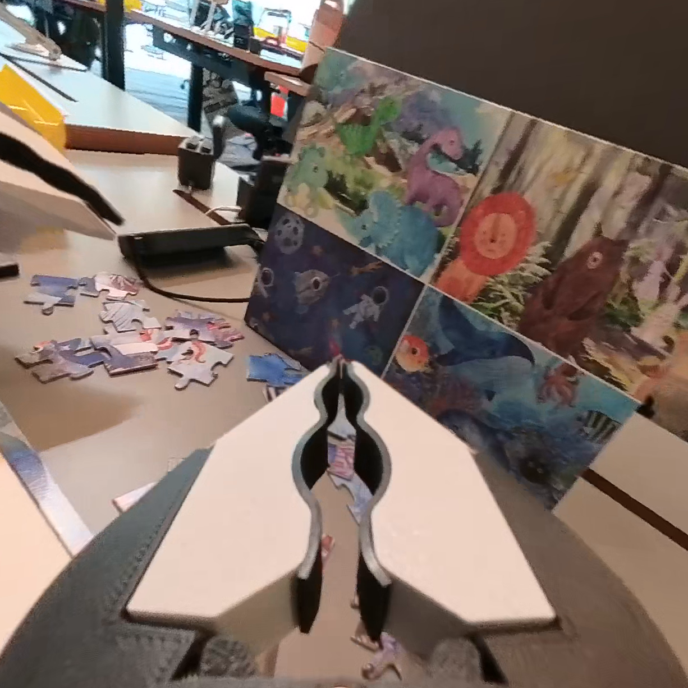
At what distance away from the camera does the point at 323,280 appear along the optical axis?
1.220 feet

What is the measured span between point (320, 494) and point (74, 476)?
14.0cm

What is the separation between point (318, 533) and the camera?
72 millimetres

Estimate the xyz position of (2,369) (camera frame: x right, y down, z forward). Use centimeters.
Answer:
(-22.5, 2.0, 29.6)

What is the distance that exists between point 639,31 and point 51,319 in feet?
1.441

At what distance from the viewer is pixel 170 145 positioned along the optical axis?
84.4 centimetres

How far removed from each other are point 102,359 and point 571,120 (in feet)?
1.165

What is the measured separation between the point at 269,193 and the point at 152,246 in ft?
0.774

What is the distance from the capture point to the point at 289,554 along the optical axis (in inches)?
2.69

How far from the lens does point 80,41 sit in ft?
12.595

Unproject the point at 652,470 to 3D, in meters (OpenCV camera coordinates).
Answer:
(0.279, 0.119, 0.397)

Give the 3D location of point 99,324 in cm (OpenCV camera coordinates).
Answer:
(-19.8, -1.1, 36.9)

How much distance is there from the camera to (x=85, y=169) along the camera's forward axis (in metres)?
0.656

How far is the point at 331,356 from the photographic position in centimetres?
37.5

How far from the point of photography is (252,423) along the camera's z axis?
10.1cm

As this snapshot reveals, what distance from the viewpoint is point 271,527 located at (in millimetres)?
74
